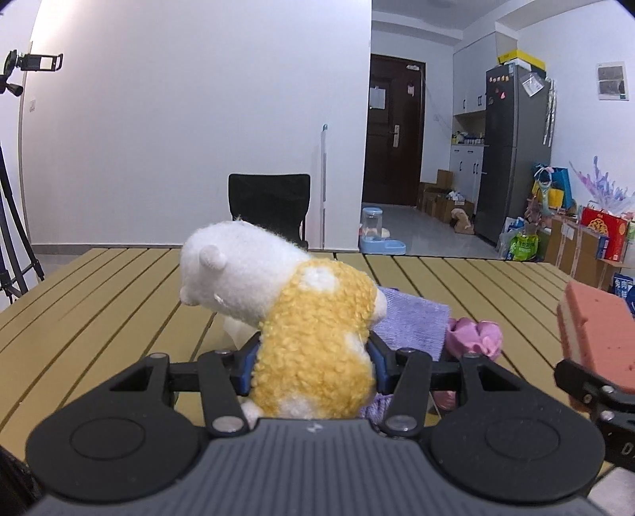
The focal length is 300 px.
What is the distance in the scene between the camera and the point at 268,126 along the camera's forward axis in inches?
62.03

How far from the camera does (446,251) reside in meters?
2.35

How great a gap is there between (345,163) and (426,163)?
2722mm

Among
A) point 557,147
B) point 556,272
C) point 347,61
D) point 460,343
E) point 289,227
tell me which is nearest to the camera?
point 460,343

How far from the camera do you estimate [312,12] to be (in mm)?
1308

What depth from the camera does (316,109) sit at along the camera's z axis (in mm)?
1550

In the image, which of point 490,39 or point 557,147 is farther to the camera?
point 490,39

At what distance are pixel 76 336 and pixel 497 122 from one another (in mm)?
3215

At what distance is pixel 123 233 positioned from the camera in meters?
1.77

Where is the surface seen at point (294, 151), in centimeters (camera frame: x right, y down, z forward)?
(-13.1, -66.9, 163.7)

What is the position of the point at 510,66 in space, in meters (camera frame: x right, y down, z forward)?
(1.773, -1.820, 1.810)

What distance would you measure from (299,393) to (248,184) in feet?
4.08

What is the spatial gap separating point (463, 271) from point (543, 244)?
7.057 feet

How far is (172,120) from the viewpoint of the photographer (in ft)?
5.01

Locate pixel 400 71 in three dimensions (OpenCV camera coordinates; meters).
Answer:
(1.167, -2.701, 3.367)

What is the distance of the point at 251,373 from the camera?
10.4cm

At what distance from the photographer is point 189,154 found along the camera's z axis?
1.61 meters

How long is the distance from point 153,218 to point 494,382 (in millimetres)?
2049

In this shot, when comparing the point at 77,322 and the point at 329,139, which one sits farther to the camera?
the point at 329,139

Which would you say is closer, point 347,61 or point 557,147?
point 347,61

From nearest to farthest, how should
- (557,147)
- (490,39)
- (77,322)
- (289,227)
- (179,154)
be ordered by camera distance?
(77,322) < (289,227) < (179,154) < (557,147) < (490,39)

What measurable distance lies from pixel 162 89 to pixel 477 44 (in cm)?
361.6

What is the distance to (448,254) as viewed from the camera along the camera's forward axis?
7.451 feet
